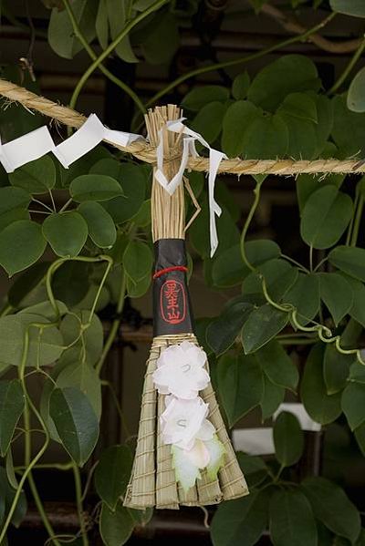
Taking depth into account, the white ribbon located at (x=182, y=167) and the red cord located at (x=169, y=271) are 7.5 cm apart.
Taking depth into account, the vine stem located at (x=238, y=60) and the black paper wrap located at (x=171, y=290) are 48.3 cm apart.
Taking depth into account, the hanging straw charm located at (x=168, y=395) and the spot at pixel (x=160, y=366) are 2.2 cm apart.
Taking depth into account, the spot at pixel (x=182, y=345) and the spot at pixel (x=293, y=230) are 73.4 cm apart.
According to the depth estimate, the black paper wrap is 104.7 cm from the camera.
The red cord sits 105.3 cm from the camera.
